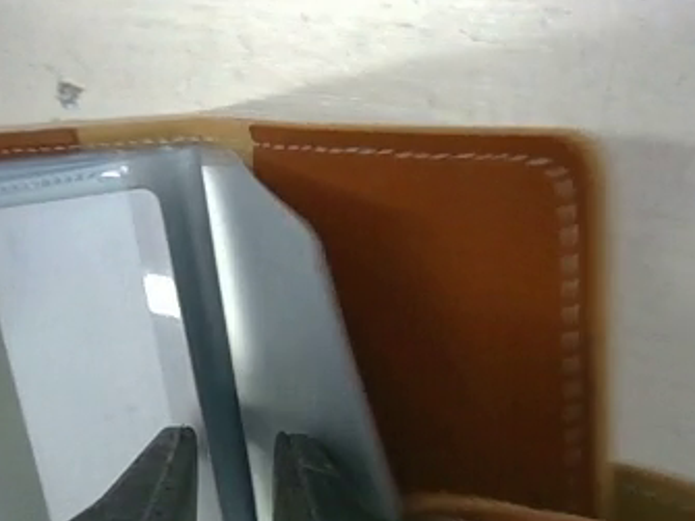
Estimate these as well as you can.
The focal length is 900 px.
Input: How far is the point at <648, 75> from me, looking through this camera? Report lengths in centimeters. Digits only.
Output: 13
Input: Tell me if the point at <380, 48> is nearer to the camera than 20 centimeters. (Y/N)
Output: Y.
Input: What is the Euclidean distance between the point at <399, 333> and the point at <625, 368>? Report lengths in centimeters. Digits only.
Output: 4
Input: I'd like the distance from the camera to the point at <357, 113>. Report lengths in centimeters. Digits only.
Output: 15
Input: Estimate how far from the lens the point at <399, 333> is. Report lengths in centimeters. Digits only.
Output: 15
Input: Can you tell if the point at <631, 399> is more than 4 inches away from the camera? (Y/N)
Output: Y.
